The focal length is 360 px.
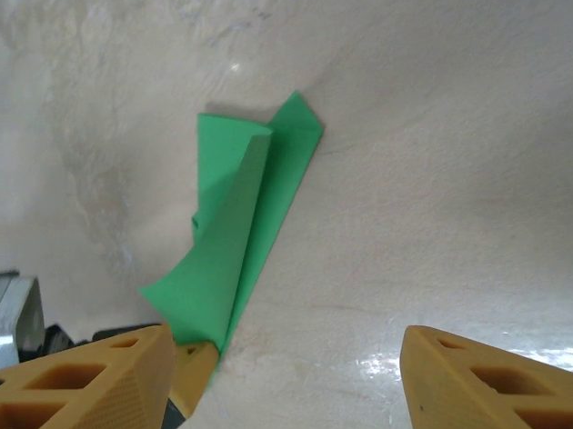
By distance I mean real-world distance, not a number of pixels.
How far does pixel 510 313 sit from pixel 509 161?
0.05m

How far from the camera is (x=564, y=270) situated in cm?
11.0

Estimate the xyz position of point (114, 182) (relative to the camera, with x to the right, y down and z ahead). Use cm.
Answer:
(-12.6, -2.4, 26.1)

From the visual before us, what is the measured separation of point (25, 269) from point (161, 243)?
30.8cm

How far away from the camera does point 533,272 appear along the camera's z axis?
0.378ft

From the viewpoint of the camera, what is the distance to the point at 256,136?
0.15 metres

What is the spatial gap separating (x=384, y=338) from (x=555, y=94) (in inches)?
4.24

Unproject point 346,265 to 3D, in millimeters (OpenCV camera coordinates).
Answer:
(26, 22, 157)

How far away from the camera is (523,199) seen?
0.370ft

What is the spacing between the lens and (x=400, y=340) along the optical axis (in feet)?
0.49

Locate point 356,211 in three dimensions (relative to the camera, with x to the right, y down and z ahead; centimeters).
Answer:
(2.9, -0.1, 14.9)

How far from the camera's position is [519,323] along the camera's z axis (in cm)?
12.1

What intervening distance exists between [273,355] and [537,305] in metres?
0.13

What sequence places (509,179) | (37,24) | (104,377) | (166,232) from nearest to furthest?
1. (104,377)
2. (509,179)
3. (166,232)
4. (37,24)

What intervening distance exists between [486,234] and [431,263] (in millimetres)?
22

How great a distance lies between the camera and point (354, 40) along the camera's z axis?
0.13m

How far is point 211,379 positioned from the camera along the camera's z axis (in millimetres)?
240

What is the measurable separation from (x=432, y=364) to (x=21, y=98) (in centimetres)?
40.5

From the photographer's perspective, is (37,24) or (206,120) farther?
(37,24)

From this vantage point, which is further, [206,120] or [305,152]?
[206,120]

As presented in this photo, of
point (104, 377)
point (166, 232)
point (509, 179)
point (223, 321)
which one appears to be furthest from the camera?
point (166, 232)

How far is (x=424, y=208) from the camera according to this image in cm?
13.2

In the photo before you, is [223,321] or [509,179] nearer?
[509,179]
